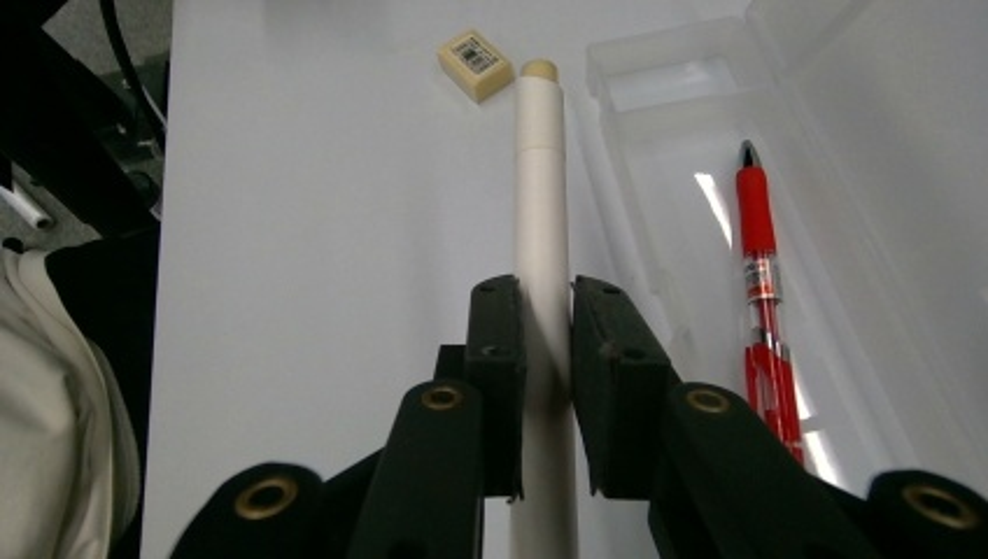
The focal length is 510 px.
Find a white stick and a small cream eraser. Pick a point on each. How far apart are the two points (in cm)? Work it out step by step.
White stick: at (544, 513), depth: about 7.9 cm
Small cream eraser: at (474, 64), depth: about 23.8 cm
Offset across the image: about 13.9 cm
Depth offset = 23.8 - 7.9 = 15.9 cm
Straight-line distance = sqrt(offset across the image^2 + depth offset^2) = sqrt(13.9^2 + 15.9^2) = 21.1 cm
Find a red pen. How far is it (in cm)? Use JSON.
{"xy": [770, 383], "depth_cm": 16.7}
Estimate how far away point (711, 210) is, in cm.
20.7
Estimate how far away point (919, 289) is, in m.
0.183
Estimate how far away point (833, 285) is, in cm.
18.8
